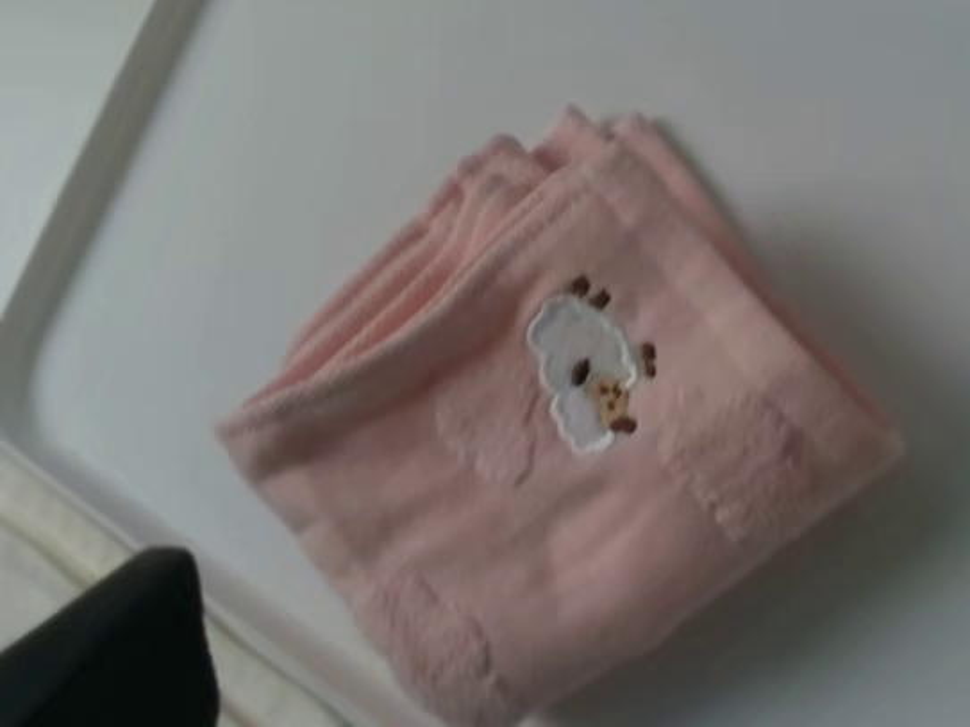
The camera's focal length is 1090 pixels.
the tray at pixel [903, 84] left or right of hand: Right
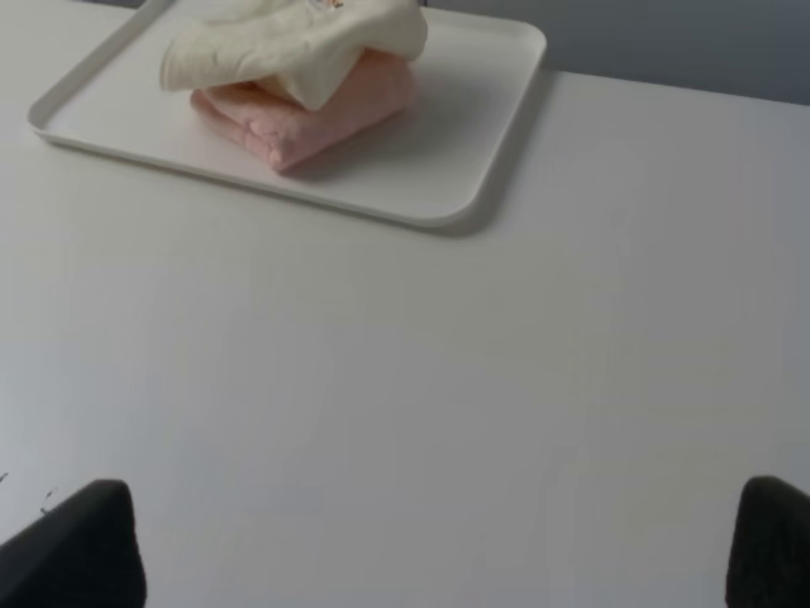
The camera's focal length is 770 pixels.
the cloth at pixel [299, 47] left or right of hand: Left
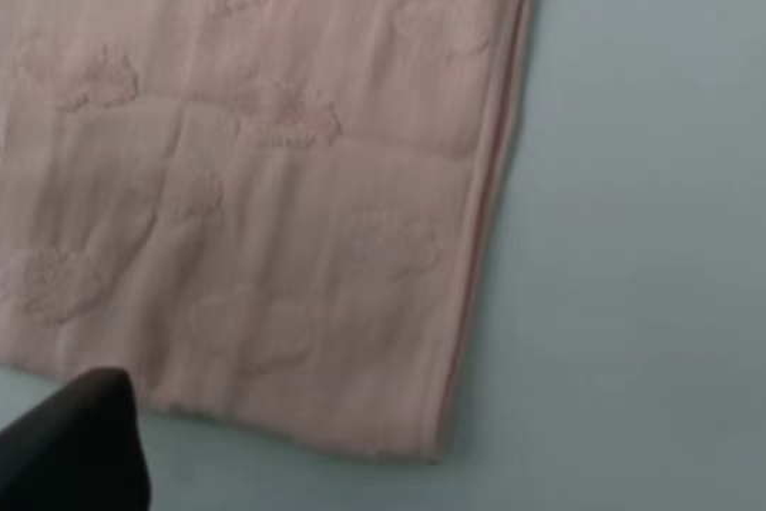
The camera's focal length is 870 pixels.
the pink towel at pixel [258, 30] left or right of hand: Left
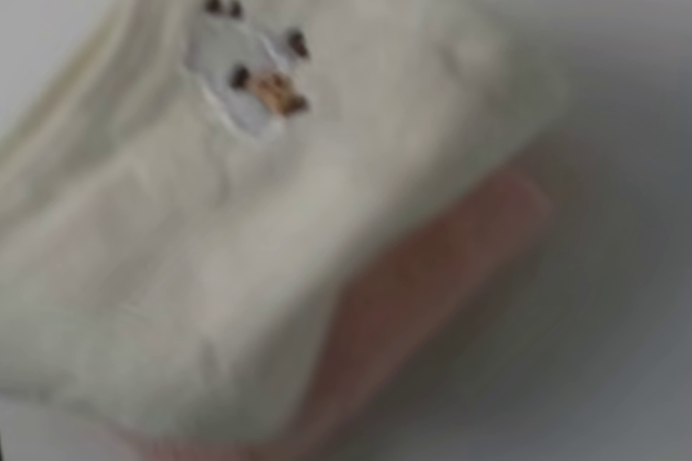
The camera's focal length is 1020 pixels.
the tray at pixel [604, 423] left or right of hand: Right
